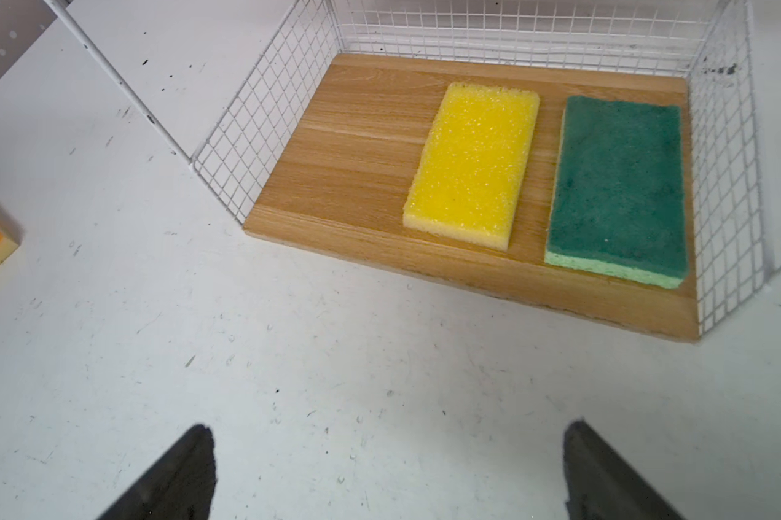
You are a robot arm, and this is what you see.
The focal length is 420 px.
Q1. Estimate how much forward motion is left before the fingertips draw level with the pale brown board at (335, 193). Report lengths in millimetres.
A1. 218 millimetres

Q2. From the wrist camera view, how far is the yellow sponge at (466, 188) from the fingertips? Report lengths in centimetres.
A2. 19.0 centimetres

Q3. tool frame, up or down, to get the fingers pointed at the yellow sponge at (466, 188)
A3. down

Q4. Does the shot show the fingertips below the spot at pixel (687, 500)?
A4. no

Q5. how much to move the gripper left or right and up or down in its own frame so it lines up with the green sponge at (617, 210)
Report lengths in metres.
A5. right 0.134 metres; down 0.022 metres

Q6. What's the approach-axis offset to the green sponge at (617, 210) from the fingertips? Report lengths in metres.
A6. 0.149 metres

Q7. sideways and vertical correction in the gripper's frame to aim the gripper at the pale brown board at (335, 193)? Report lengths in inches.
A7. left 1.4 inches; down 1.7 inches

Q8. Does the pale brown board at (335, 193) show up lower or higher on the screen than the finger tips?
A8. higher

